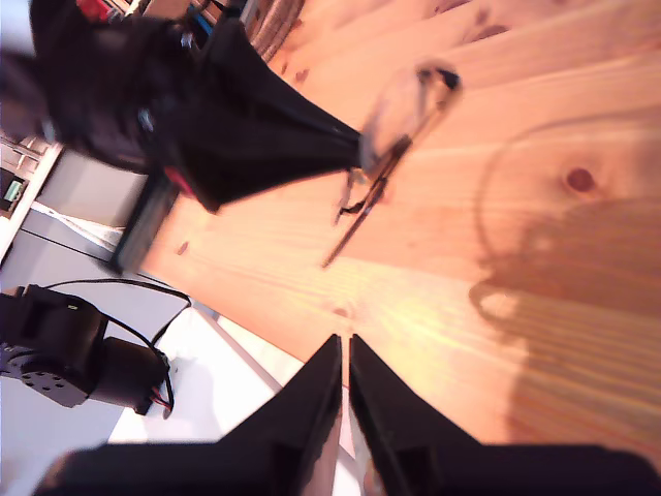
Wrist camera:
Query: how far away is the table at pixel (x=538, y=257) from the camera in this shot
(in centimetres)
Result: Approx. 25 centimetres
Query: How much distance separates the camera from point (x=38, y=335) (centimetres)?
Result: Approx. 40 centimetres
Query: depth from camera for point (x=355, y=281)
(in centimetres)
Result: Approx. 35 centimetres
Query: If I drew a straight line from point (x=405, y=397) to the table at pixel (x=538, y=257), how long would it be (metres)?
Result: Approx. 0.18 metres
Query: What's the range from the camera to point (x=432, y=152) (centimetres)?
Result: Approx. 35 centimetres
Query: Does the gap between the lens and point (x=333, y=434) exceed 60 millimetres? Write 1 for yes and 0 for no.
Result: 1
